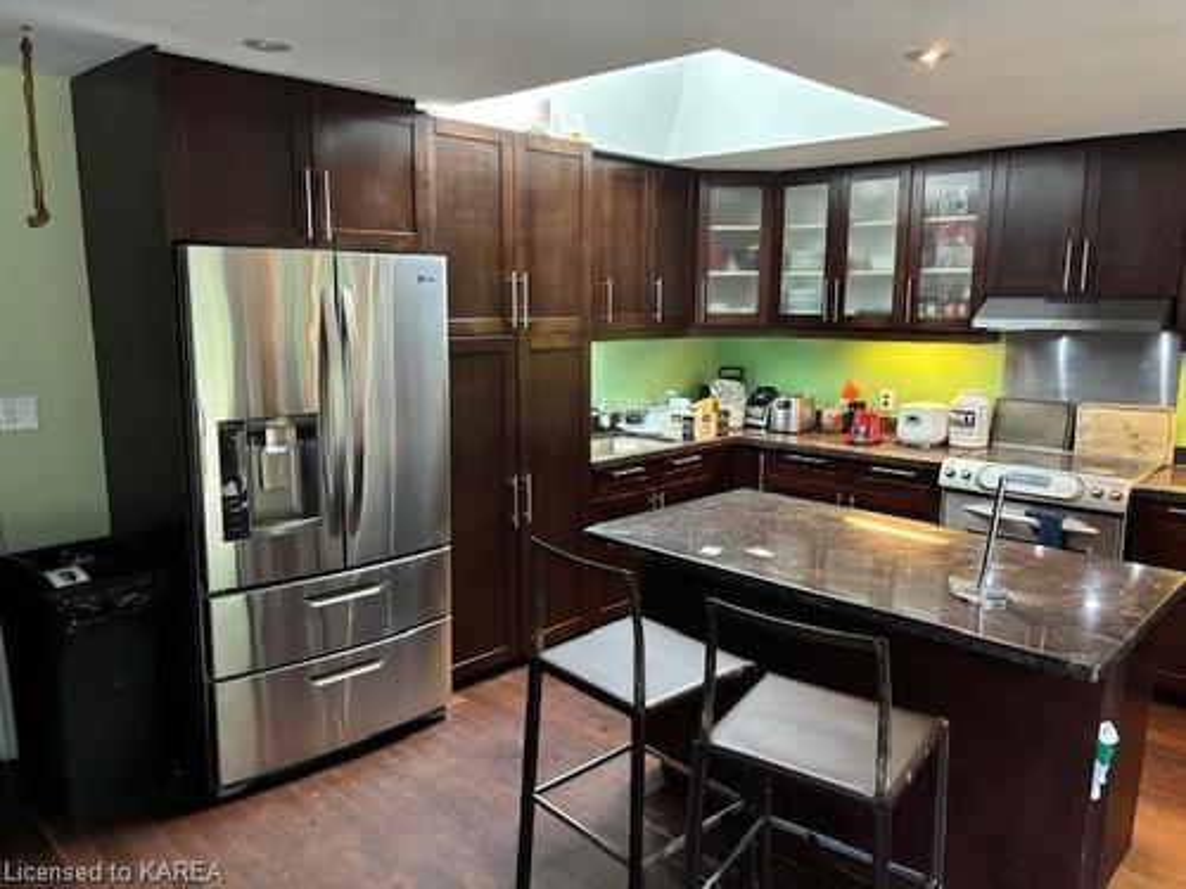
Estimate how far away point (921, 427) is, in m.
4.316
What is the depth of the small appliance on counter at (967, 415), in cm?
423.4
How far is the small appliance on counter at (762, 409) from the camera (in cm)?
499.8
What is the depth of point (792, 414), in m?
4.801
